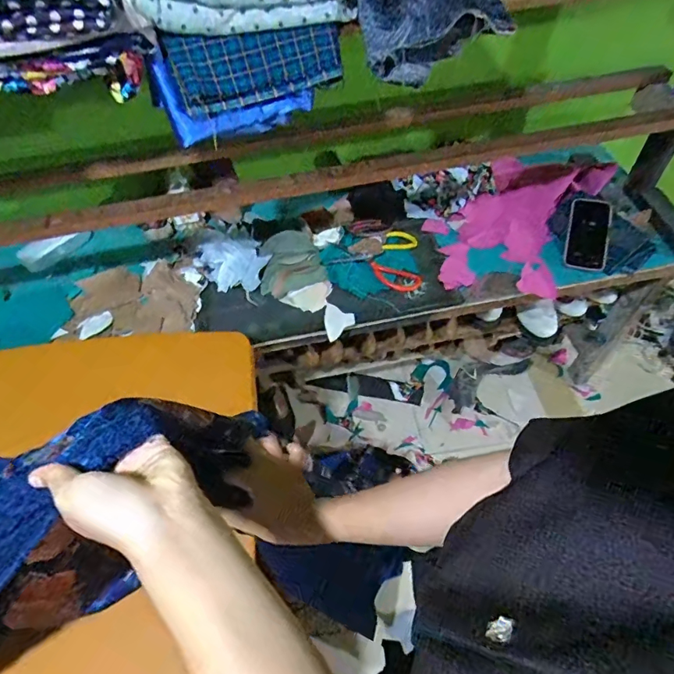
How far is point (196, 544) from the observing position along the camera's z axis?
263mm

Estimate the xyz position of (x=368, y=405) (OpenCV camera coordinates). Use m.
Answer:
(0.105, 0.226, 1.505)

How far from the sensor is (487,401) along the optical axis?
1.46m

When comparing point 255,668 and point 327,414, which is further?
point 327,414

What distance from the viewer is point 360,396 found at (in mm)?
1515

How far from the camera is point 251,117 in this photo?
1.957 ft

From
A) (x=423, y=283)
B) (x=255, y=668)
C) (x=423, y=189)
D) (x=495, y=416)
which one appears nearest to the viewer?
(x=255, y=668)

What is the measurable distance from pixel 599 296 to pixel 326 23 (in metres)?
0.92

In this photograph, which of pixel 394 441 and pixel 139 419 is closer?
pixel 139 419

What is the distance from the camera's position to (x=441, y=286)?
93.5 centimetres

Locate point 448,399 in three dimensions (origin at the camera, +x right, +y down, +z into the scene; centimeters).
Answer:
(36.5, 20.4, 149.0)

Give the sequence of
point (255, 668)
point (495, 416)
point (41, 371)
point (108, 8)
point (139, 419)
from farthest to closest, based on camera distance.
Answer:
point (495, 416)
point (41, 371)
point (108, 8)
point (139, 419)
point (255, 668)

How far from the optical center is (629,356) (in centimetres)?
149.3

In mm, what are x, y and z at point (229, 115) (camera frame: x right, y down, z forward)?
(-139, -287, 590)

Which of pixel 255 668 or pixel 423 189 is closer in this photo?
pixel 255 668

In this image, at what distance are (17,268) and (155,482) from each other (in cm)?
95.2

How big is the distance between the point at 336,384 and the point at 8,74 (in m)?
1.18

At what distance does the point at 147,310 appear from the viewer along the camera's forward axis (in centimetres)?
95.4

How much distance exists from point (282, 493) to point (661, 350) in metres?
1.53

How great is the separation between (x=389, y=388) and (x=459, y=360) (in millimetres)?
249

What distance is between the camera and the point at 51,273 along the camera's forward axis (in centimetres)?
102.3

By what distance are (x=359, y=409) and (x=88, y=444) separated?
1.20 meters

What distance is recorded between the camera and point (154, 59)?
542 millimetres
